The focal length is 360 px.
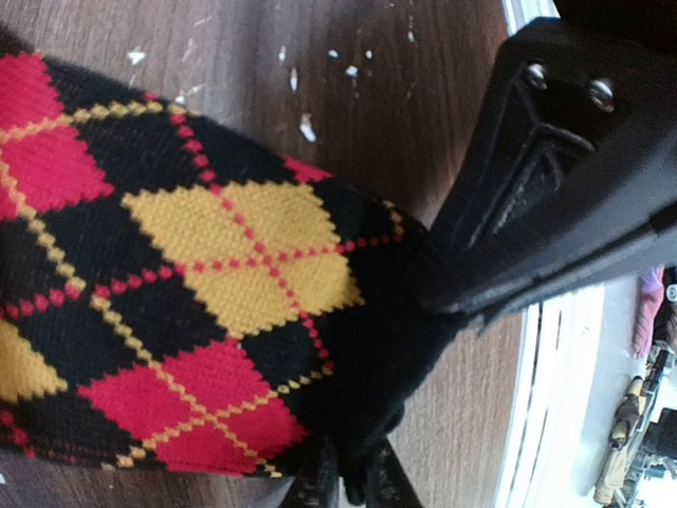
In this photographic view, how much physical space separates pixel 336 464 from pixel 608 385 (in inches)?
13.44

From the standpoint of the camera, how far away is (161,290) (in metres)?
0.063

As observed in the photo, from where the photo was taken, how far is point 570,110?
67 millimetres

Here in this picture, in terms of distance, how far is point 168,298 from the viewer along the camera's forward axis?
64mm

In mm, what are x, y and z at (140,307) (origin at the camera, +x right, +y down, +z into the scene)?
(-41, 8, 61)

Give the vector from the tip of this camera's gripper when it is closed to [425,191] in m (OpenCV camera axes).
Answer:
(0.024, -0.076, 0.018)

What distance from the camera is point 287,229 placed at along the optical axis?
7.6 centimetres

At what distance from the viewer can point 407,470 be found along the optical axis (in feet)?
0.389

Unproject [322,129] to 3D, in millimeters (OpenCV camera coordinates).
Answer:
(-7, -35, 88)

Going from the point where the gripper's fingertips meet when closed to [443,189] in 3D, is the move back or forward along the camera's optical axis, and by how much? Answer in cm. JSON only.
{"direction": "forward", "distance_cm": 2.2}

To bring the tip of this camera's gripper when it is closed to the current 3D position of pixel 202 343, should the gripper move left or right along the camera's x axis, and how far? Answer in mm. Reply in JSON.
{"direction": "left", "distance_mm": 31}

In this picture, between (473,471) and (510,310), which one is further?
(473,471)

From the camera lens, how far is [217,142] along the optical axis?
6.7 centimetres

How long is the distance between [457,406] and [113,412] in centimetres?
12.1

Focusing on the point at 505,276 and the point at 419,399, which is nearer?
the point at 505,276

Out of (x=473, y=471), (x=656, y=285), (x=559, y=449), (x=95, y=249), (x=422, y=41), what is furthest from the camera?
(x=656, y=285)

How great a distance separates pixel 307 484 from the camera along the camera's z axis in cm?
6.6

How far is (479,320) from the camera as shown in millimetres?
78

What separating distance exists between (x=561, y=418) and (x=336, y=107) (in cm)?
24.4

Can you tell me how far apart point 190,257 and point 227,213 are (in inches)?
0.46

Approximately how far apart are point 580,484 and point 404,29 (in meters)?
0.451

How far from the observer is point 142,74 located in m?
0.061

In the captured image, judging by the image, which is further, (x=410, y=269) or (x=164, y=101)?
(x=410, y=269)

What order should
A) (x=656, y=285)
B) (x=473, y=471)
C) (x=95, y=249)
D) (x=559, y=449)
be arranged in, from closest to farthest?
(x=95, y=249) → (x=473, y=471) → (x=559, y=449) → (x=656, y=285)

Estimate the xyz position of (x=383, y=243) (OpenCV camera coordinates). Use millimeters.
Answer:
(9, -5, 89)

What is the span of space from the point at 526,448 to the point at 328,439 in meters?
0.161

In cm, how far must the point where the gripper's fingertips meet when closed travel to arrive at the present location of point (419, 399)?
3.4
